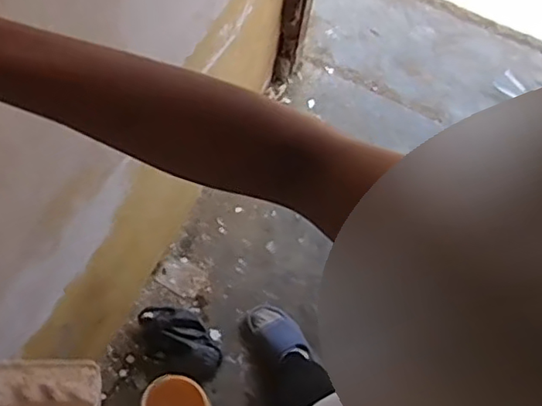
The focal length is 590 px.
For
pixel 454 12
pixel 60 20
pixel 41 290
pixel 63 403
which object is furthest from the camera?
pixel 454 12

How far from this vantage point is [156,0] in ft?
2.889

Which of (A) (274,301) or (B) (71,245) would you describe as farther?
(A) (274,301)

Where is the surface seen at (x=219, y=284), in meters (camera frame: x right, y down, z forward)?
(-0.142, 0.226, 1.627)

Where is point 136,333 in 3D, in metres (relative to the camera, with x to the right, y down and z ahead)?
(-0.357, 0.348, 1.546)

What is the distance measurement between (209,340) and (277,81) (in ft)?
2.676

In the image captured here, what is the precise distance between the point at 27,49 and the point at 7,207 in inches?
17.23

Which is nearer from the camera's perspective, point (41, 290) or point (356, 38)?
point (41, 290)

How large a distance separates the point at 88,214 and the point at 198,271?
66.7cm

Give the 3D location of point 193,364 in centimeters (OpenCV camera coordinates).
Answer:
(-20.1, 42.0, 151.8)

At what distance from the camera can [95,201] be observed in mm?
1004

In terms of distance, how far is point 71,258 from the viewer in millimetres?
1040

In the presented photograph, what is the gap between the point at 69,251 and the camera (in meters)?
1.015

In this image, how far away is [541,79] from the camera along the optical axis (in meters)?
2.019

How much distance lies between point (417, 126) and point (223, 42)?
0.820 m

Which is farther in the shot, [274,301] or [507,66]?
[507,66]

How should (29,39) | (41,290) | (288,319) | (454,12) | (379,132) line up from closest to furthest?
1. (29,39)
2. (41,290)
3. (288,319)
4. (379,132)
5. (454,12)

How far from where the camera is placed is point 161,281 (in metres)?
1.626

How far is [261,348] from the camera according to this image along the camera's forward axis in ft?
5.135

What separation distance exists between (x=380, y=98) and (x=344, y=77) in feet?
0.445

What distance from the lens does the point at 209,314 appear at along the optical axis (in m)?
1.612

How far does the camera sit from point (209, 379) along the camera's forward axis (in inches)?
59.94

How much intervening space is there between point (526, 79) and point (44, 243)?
1647 mm
